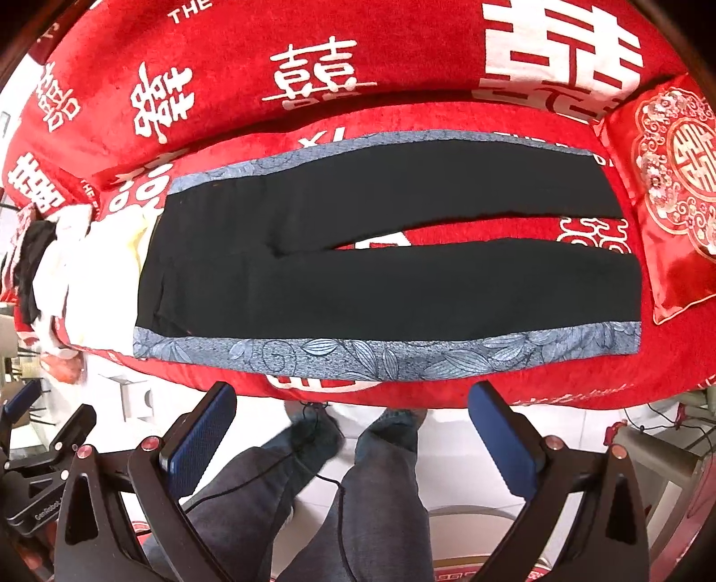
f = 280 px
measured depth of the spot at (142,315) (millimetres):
377
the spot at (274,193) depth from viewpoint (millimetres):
392
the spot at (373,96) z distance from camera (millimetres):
384
